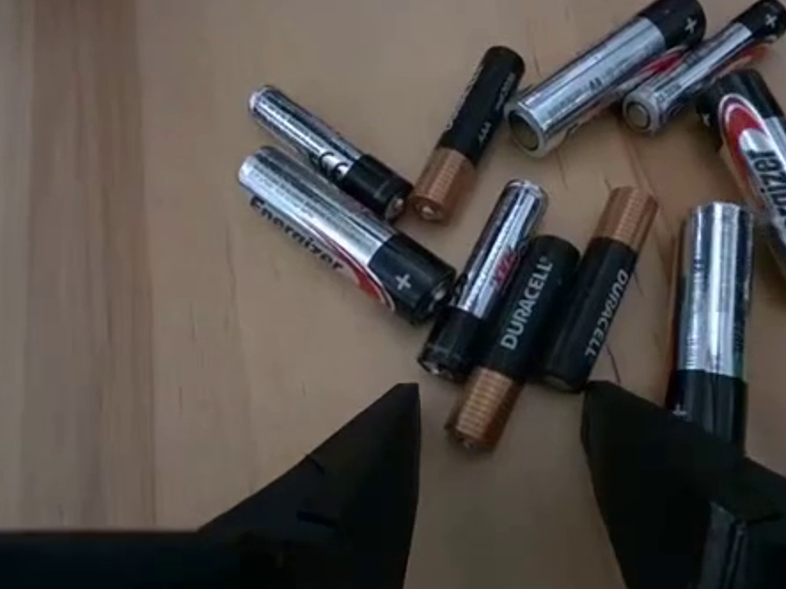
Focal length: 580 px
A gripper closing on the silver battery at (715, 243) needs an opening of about 12 millimeters.
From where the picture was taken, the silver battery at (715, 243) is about 106 millimeters away.
